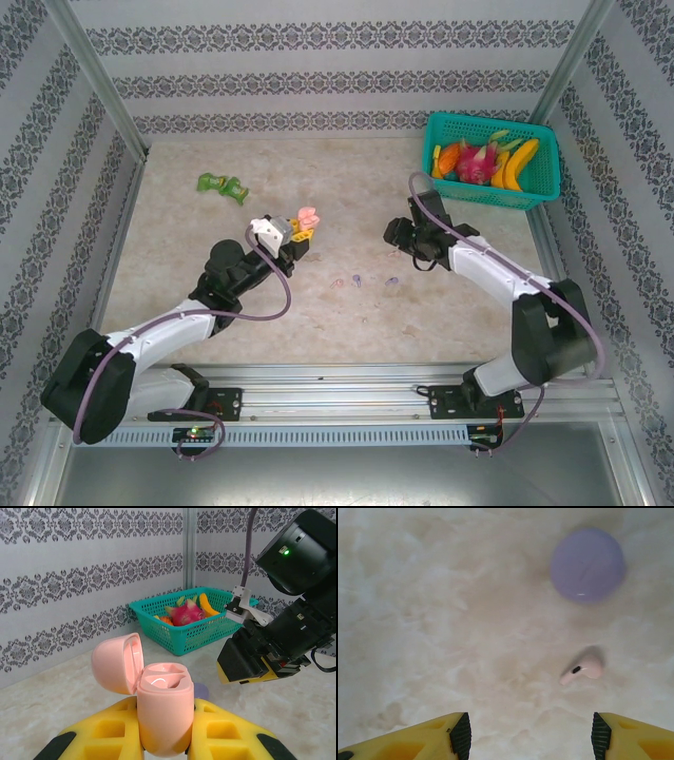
Check whether the pale pink earbud @ <583, 668> lies right of the TCP. Reply YES or NO.

YES.

I need to point straight at the round lilac case @ <586, 565>. How much left/right, how much up/down?

3.5cm right and 3.9cm up.

For this image, determine the depth of the pale pink earbud @ <583, 668>.

17.9cm.

